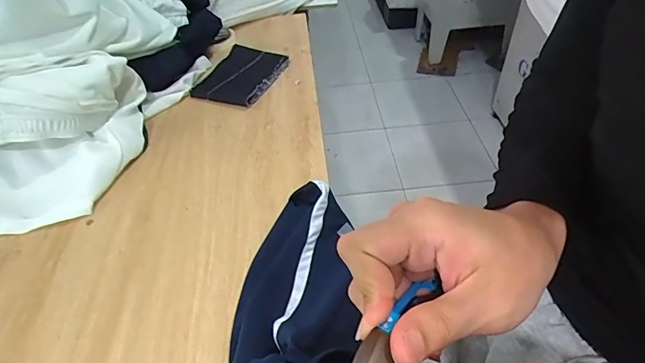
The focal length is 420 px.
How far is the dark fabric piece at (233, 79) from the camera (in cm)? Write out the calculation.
Edge pixels: (190, 94), (288, 56)
True size ≈ 20.5 cm
Apparent size = √((288 - 190)² + (94 - 56)²) = 105 px
Distance = focal length · true size / apparent size = 420 · 20.5 / 105 = 82.0 cm
